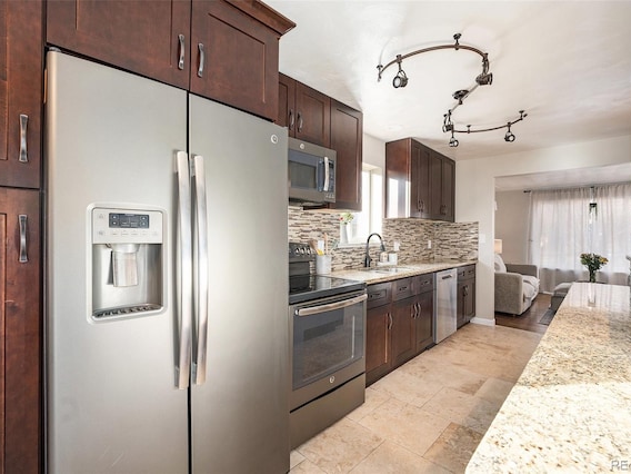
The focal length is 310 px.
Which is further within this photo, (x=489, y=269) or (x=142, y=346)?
(x=489, y=269)

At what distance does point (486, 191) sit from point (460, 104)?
94.1 inches

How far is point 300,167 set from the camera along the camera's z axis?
7.23 ft

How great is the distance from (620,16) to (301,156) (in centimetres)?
192

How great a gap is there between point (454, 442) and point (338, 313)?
1083 millimetres

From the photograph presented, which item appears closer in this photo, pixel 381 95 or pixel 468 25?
pixel 468 25

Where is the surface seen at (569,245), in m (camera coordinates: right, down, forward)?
(5.58, 0.18, 6.66)

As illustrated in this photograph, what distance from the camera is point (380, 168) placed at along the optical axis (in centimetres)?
387

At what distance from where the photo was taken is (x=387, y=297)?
2771mm

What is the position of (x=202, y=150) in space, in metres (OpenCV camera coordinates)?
(-0.45, -0.35, 1.29)

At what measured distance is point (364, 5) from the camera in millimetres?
1596

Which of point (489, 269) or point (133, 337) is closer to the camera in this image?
point (133, 337)

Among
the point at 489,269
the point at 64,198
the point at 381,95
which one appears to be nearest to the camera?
the point at 64,198

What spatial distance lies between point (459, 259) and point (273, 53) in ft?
13.8

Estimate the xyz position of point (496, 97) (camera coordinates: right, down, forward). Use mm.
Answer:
(1537, -1185, 2605)

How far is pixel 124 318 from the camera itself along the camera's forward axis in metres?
1.09

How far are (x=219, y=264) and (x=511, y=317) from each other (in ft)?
16.9

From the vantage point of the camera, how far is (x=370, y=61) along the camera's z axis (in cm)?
212

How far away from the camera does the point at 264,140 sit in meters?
1.51

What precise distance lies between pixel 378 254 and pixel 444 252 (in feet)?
6.00

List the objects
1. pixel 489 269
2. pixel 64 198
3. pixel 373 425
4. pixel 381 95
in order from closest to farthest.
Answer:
1. pixel 64 198
2. pixel 373 425
3. pixel 381 95
4. pixel 489 269

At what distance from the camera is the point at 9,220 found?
0.95m

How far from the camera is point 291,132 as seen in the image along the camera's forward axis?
2219 millimetres
